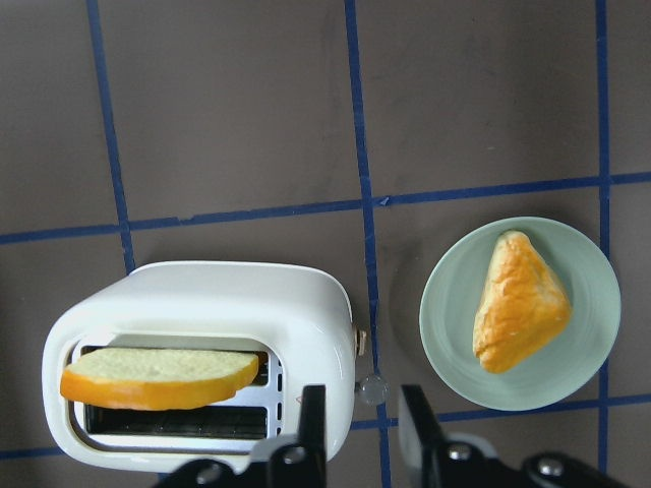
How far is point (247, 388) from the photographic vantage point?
1.100 ft

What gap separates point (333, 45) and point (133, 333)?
31.3cm

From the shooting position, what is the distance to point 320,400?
14.4cm

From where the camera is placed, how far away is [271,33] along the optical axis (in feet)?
1.469

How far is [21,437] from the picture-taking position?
514 millimetres

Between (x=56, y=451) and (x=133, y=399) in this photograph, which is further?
(x=56, y=451)

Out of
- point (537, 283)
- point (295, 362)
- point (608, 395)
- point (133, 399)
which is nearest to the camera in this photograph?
point (133, 399)

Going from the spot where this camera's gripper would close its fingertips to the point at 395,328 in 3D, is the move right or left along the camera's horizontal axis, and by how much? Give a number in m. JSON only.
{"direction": "right", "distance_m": 0.056}

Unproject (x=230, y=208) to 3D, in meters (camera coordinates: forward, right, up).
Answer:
(0.474, -0.102, 0.032)

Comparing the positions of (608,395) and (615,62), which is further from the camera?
(608,395)

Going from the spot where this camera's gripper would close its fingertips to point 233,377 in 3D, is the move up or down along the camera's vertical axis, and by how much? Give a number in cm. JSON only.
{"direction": "down", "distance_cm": 2.1}

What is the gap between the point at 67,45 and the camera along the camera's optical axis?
448 millimetres

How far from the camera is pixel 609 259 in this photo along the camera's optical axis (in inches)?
18.92

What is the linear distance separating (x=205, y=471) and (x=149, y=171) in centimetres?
41.2

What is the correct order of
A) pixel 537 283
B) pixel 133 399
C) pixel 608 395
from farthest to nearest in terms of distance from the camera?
pixel 608 395 > pixel 537 283 > pixel 133 399

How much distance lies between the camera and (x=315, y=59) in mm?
452

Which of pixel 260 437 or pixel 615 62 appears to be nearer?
pixel 260 437

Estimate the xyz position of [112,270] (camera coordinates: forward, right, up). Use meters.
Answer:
(0.483, -0.225, -0.031)

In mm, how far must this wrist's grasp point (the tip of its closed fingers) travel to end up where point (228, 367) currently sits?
154

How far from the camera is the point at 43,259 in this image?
48.1 centimetres

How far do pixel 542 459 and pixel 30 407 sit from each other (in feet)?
1.855

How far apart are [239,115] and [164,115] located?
0.074 metres

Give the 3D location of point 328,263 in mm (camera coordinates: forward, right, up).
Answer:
(482, -4, -24)

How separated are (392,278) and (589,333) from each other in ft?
0.679

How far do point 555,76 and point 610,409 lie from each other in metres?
0.355

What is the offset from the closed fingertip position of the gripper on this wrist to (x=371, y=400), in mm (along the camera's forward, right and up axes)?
(191, 19, -59)

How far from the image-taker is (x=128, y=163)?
0.466 m
